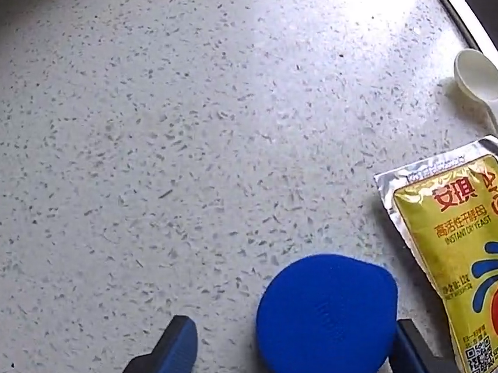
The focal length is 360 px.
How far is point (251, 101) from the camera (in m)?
0.141
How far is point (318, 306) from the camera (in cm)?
10.6
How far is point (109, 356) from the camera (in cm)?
11.2
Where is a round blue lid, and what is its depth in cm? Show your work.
Position in the image: (325, 321)
Edges: (258, 307), (392, 341)
Apparent size = sqrt((392 - 258)^2 + (341 - 307)^2) = 138 px
True size ≈ 4.3 cm
Distance = focal length * true size / apparent size = 360 * 4.3 / 138 = 11.2 cm
